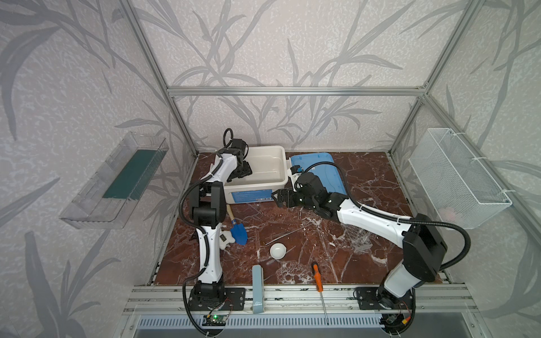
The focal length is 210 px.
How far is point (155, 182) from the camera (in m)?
0.92
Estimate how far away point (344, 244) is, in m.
0.89
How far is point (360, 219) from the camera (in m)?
0.55
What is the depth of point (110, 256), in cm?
68.3
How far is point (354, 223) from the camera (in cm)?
57.6
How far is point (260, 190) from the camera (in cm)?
92.5
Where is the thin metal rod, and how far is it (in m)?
(305, 225), 0.942 m
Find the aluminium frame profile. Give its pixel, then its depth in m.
(171, 92), 0.955 m
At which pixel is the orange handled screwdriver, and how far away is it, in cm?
(316, 266), 80.5 cm
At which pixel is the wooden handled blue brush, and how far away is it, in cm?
(238, 231), 91.8 cm
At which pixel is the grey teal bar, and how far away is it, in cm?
(257, 270), 76.3 cm
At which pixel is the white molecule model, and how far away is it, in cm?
(225, 237), 86.2 cm
